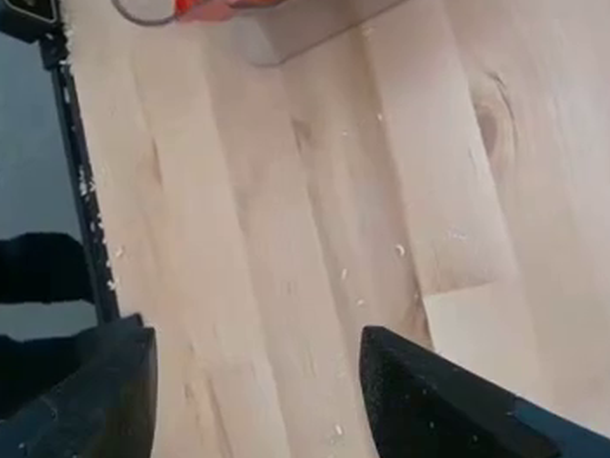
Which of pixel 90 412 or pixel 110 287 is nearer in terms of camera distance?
pixel 90 412

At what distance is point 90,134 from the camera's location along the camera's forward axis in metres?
0.377

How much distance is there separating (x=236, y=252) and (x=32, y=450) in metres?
0.282

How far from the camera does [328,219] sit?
318mm

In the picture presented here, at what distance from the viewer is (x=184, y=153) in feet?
1.153

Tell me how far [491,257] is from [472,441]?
227mm

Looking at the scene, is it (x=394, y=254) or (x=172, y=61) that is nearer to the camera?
(x=394, y=254)

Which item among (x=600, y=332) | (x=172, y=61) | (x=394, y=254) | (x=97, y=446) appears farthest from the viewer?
(x=172, y=61)

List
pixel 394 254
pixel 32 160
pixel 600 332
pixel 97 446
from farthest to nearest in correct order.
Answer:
pixel 32 160 > pixel 394 254 > pixel 600 332 > pixel 97 446

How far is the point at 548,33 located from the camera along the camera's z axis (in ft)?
0.937

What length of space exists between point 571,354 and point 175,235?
0.731 feet

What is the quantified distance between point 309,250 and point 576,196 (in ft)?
0.426

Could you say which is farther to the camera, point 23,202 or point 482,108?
point 23,202

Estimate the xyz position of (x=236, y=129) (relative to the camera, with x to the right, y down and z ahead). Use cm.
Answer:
(-4.2, -6.0, 34.0)

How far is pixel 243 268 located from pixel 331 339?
67 mm

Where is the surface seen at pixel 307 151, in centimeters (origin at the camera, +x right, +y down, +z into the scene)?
(0.0, -4.3, 32.4)

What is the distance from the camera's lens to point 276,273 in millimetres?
328

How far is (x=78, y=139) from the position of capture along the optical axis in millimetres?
382

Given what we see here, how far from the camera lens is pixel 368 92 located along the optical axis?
1.026ft

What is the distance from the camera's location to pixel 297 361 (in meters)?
0.321

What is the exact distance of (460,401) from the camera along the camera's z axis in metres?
0.078

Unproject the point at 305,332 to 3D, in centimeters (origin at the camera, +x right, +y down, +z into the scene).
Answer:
(-0.1, 5.9, 32.0)

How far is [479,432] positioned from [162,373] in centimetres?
31.1
